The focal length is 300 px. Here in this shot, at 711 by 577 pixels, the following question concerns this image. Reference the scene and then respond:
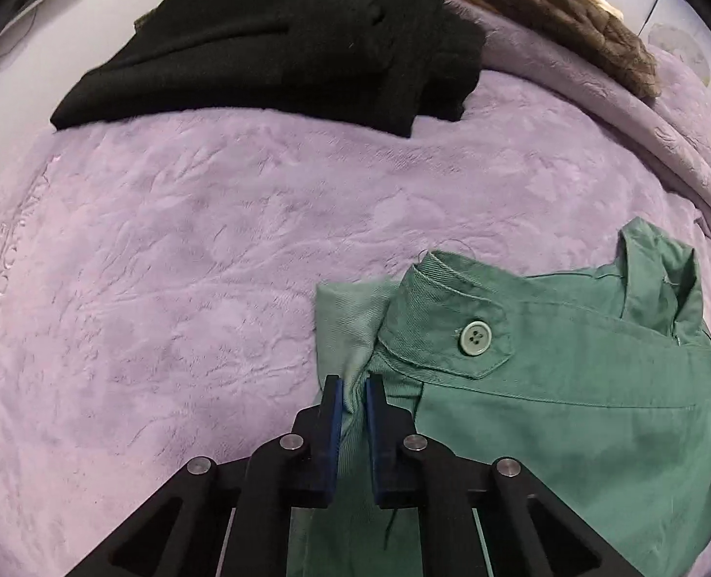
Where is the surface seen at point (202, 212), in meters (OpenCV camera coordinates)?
(-0.065, -0.033, 0.111)

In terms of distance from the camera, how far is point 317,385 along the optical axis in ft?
0.322

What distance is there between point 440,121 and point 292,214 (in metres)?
0.095

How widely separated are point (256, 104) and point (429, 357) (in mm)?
146

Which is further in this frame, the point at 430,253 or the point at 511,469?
the point at 430,253

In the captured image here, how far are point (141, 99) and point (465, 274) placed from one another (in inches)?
8.38

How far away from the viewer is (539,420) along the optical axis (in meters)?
0.097

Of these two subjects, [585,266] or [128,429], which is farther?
[585,266]

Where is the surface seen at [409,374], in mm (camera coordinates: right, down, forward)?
(19, 31, 102)

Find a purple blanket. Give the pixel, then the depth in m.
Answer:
(181, 266), 0.104 m

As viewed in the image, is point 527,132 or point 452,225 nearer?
point 452,225

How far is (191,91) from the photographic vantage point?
0.120 meters

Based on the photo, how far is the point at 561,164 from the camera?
0.469ft

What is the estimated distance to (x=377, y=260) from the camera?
0.363ft

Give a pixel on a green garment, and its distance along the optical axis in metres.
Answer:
(569, 436), 0.094 metres

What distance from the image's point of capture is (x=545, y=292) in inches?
4.44

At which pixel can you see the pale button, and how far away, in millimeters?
(473, 338), 104 millimeters

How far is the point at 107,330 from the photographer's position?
94mm

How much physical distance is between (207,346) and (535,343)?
5.15 inches

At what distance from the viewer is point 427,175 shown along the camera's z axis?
0.123 m
